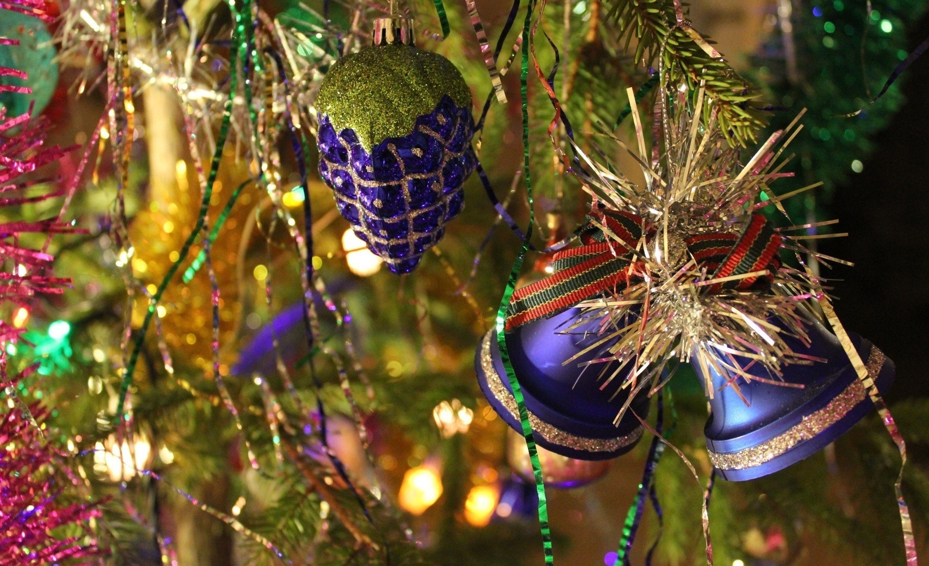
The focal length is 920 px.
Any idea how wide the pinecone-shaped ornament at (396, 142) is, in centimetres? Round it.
Around 5 centimetres across.

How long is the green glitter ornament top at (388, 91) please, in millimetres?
Around 52 millimetres, longest side.

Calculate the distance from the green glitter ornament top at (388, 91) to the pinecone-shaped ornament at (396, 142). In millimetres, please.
Looks like 18 millimetres.

